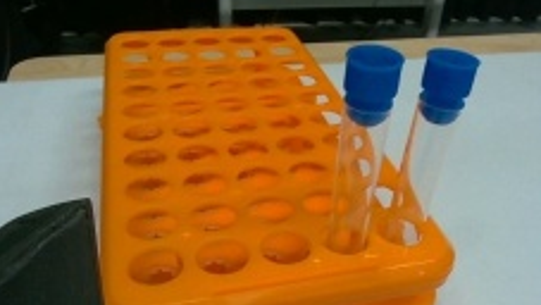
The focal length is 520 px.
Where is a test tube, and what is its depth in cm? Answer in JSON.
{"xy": [372, 60], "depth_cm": 14.3}
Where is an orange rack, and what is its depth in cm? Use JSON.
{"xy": [232, 291], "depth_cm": 17.0}
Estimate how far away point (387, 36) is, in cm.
220.3
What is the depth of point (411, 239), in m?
0.194
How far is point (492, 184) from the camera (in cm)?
31.1
